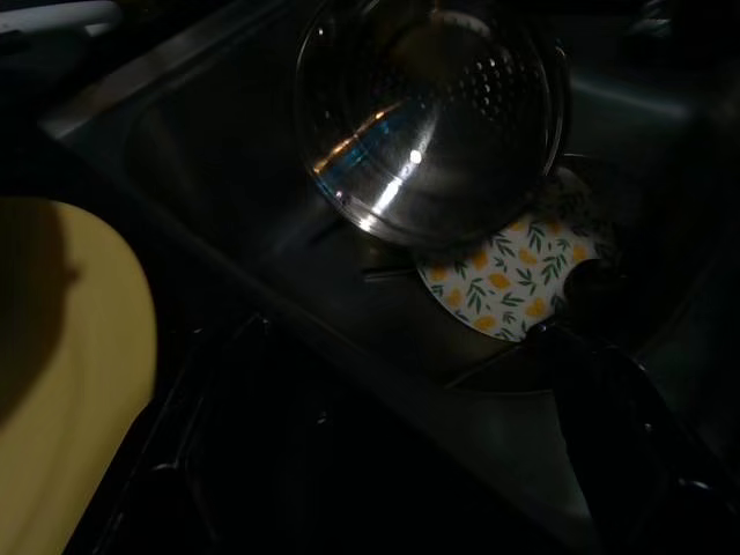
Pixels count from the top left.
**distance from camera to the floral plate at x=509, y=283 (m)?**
0.388 m

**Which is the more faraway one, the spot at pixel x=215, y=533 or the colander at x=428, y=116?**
the colander at x=428, y=116

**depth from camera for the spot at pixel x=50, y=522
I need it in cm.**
11.5 cm

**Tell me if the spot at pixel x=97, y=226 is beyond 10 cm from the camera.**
yes

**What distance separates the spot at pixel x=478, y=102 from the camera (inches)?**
11.4 in

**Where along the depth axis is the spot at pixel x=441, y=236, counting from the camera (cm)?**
29.8 cm

